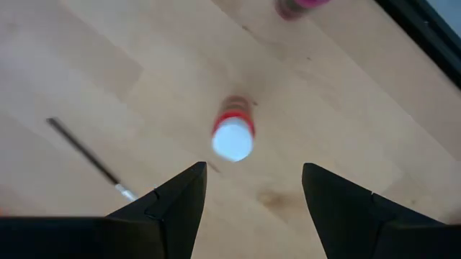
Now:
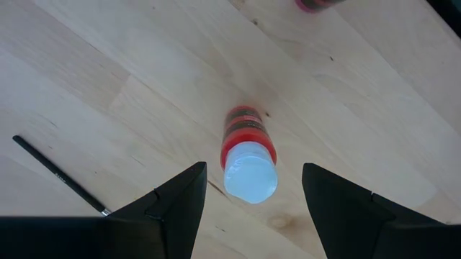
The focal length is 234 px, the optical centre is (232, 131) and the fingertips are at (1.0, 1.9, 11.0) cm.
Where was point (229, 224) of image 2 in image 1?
[224, 200]
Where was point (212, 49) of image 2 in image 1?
[209, 49]
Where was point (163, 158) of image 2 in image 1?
[169, 140]
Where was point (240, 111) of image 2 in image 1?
[232, 100]
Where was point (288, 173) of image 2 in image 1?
[273, 154]
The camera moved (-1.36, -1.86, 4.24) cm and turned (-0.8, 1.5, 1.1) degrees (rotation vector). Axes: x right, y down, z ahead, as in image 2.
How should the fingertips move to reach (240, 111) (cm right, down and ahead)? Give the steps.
In image 1: (232, 100)
Lens distortion: small
Corrected for the turn = (232, 100) rotated by (0.8, -1.5, -1.1) degrees = (225, 97)
Shift in x = 225 - 240 = -15 px
Pixels from centre = 225 - 232 = -7 px
Depth = (focal length × move right - pixels from centre × move ahead) / shift = (234 × (-1.36) - (-7) × 4.24) / (-15) = (-318.24 - (-29.68)) / (-15) = -288.56 / (-15) = 19.2 cm
Right of the camera = (x - centre x) × depth / focal length = (240 - 232) × 19.2 / 234 = 0.7 cm
Down from the camera = (y - centre y) × depth / focal length = (111 - 131) × 19.2 / 234 = -1.6 cm
Offset = (right, down, depth) - fingertips = (0.7, -1.6, 19.2) - (1.0, 1.9, 11.0) = (-0.3, -3.5, 8.2) cm
If I closed now, would that point be between the fingertips? no
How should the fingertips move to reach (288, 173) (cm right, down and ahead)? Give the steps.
In image 1: (273, 154)
Lens distortion: small
Corrected for the turn = (273, 154) rotated by (0.8, -1.5, -1.1) degrees = (267, 150)
Shift in y = 150 - 173 = -23 px
Pixels from centre = 150 - 131 = 19 px
Depth = (focal length × move down - pixels from centre × move ahead) / shift = (234 × (-1.86) - 19 × 4.24) / (-23) = (-435.24 - 80.56) / (-23) = -515.8 / (-23) = 22.4 cm
Right of the camera = (x - centre x) × depth / focal length = (288 - 232) × 22.4 / 234 = 5.4 cm
Down from the camera = (y - centre y) × depth / focal length = (173 - 131) × 22.4 / 234 = 4.0 cm
Offset = (right, down, depth) - fingertips = (5.4, 4.0, 22.4) - (1.0, 1.9, 11.0) = (4.4, 2.1, 11.4) cm
If I closed now, would that point be between the fingertips? no
